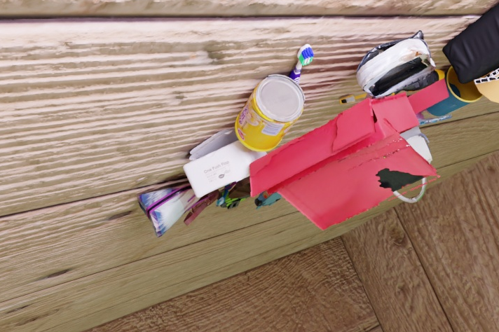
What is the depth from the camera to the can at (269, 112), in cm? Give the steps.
Edges: (294, 80), (244, 146)
Real size across the view ≈ 10.8 cm
Size in the image = √((294 − 244)² + (146 − 80)²) = 83 px
Focal length ≈ 640 px
Distance = focal length × real size ÷ size in the image = 640 × 10.8 ÷ 83 = 83.3 cm
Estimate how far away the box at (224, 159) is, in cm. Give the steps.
Edges: (191, 186), (265, 152)
Real size across the view ≈ 12.2 cm
Size in the image = √((265 − 191)² + (186 − 152)²) = 81 px
Distance = focal length × real size ÷ size in the image = 640 × 12.2 ÷ 81 = 96.4 cm
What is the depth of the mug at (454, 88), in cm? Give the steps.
Edges: (425, 111), (476, 87)
Real size across the view ≈ 10.4 cm
Size in the image = √((476 − 425)² + (111 − 87)²) = 56 px
Distance = focal length × real size ÷ size in the image = 640 × 10.4 ÷ 56 = 118.9 cm
